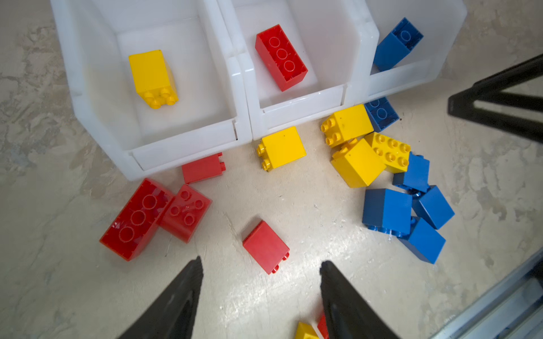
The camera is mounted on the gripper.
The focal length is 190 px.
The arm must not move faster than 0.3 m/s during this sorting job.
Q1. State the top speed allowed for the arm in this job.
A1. 0.3 m/s

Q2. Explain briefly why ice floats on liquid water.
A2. Ice floats because it is less dense than liquid water.

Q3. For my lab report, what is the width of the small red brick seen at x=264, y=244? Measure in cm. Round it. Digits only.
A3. 4

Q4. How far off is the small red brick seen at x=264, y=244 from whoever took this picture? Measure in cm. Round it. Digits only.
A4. 19

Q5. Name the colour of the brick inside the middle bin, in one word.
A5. Red

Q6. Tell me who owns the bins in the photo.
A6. I can't tell who owns the bins from the photo.

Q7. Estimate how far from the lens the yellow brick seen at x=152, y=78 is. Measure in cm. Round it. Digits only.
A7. 18

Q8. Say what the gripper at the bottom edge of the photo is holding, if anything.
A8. Its black fingers are apart and don't appear to be holding anything.

